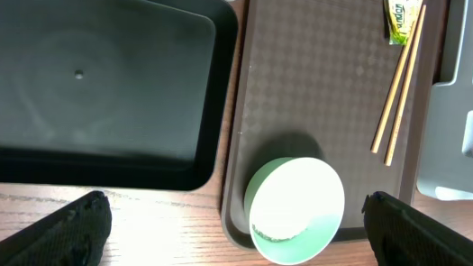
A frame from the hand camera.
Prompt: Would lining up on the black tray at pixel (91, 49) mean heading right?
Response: No.

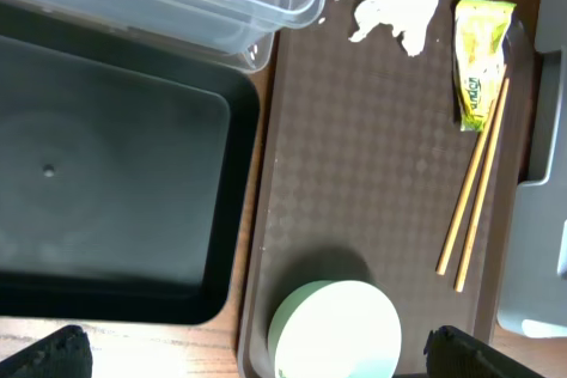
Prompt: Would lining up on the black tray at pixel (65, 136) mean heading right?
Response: No.

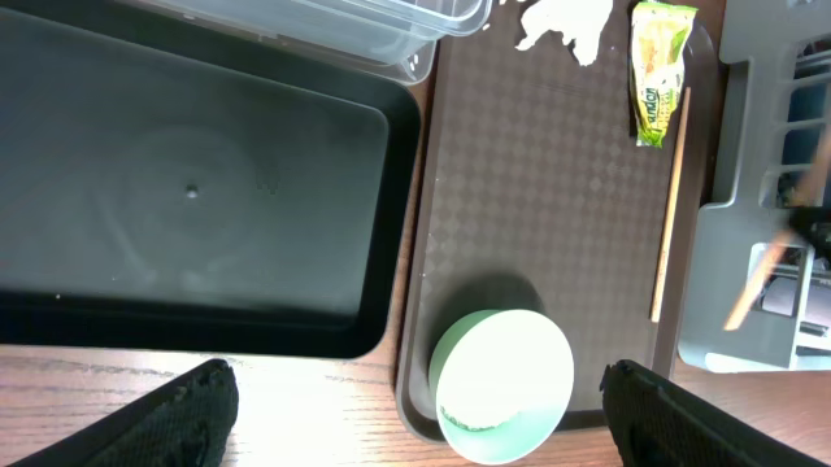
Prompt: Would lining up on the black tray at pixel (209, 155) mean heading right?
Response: No.

